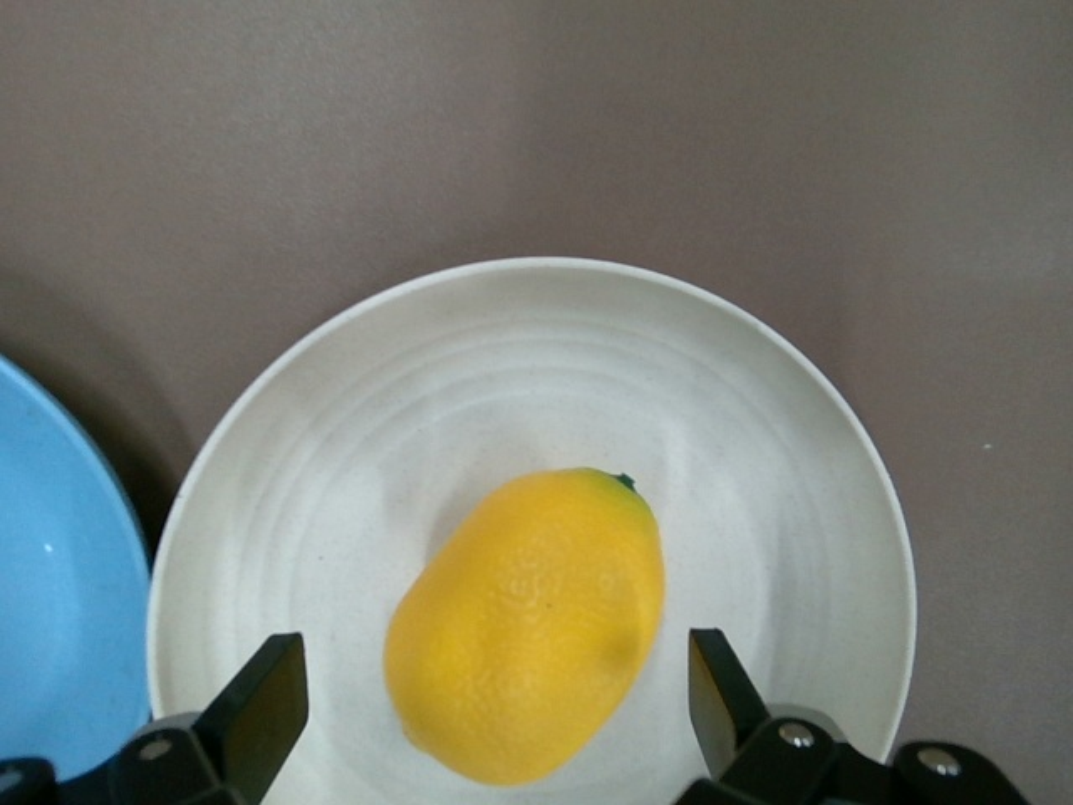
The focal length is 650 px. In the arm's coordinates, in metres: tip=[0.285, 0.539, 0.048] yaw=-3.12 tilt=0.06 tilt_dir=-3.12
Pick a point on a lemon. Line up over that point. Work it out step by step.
Lemon: at (523, 633)
Going straight down, the gripper lands at: (497, 641)
Gap right in the image ≈ 0.006 m
Gap up in the image ≈ 0.007 m
Image right, in the arm's axes = (cos(yaw), sin(yaw)) = (cos(-3.12), sin(-3.12)) = (-1.000, -0.022)
Image up, in the arm's axes = (-sin(yaw), cos(yaw)) = (0.022, -1.000)
Move = gap right * image right + gap up * image up = 0.006 * (-1.000, -0.022) + 0.007 * (0.022, -1.000) = (-0.006, -0.007) m
Goal = tip + move = (0.285, 0.539) + (-0.006, -0.007) = (0.279, 0.532) m
Length of the move = sqrt((-0.006)^2 + (-0.007)^2) = 0.009 m
Lined up before moving (within 0.02 m)? 0.009 < 0.02, so yes
